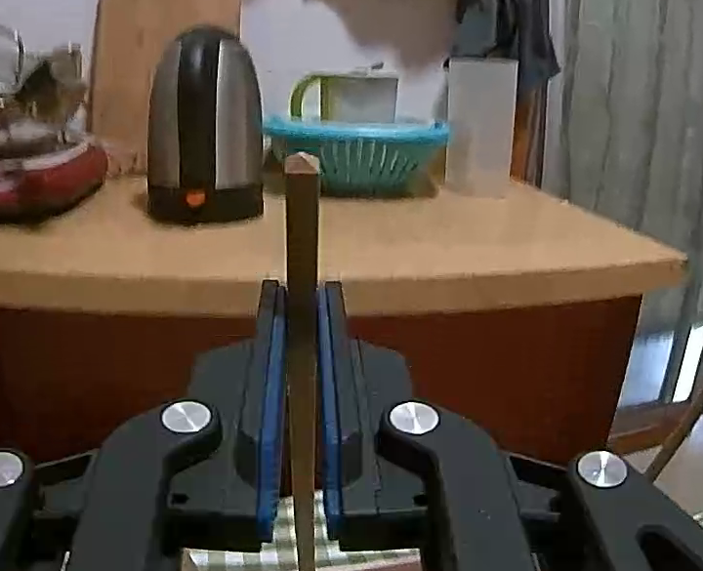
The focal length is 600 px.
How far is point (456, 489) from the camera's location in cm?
7.2

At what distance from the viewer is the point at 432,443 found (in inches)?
3.17

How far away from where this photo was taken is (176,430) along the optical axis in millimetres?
79

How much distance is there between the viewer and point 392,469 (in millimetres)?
81

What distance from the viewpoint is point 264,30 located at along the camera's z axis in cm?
100.2

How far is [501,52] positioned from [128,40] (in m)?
0.667

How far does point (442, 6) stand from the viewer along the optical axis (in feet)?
3.423

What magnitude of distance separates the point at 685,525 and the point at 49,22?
3.783 feet

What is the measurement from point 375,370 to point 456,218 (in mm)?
705

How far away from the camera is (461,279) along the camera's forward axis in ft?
1.896

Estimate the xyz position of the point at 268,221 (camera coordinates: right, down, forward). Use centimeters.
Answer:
(-10.2, -7.9, 73.3)

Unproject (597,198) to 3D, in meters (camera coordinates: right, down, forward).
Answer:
(0.678, -0.212, 1.553)

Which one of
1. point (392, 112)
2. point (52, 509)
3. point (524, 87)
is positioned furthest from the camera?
point (524, 87)

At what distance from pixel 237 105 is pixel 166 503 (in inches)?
26.06

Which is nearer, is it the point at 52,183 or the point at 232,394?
the point at 232,394

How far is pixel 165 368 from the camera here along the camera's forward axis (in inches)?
22.62

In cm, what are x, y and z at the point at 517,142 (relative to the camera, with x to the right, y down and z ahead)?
(32.7, -26.6, 111.8)

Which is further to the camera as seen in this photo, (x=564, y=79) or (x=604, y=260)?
(x=564, y=79)

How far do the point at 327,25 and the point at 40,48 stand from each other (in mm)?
541

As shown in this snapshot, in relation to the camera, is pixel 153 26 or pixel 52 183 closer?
pixel 52 183

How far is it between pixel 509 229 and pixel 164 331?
43.2 centimetres

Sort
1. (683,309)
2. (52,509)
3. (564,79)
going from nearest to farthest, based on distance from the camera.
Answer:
(52,509)
(564,79)
(683,309)

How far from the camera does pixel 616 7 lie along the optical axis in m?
1.382
